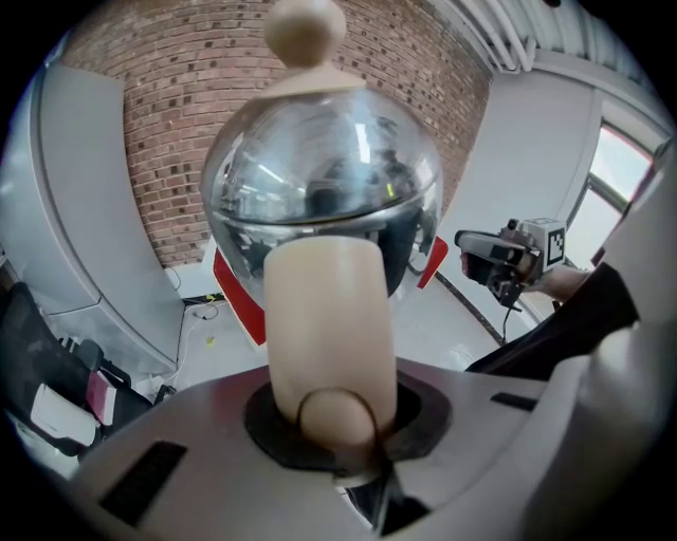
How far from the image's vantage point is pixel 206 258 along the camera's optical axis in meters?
0.428

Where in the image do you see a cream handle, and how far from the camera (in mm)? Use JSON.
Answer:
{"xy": [329, 317], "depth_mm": 62}

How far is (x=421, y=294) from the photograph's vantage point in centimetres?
150.0

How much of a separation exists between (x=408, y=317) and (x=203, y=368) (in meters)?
1.527

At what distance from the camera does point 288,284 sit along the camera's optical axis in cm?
6.7

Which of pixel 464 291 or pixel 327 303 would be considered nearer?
pixel 327 303

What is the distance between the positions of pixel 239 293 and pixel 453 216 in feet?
6.986

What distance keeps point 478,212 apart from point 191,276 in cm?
264.0

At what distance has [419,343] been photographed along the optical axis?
1.102 m

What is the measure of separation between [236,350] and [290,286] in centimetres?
112.4

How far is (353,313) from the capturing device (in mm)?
64

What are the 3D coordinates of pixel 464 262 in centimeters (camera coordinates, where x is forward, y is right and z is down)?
(22.3, 20.5, -1.3)

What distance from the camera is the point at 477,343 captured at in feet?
3.725

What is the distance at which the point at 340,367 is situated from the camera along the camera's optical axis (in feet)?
0.189

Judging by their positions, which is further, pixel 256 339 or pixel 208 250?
pixel 256 339

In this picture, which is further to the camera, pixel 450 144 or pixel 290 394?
pixel 450 144

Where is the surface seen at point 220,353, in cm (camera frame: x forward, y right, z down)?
(80.0, -75.1, 52.4)

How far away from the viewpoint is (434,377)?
0.065m

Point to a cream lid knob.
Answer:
(304, 25)
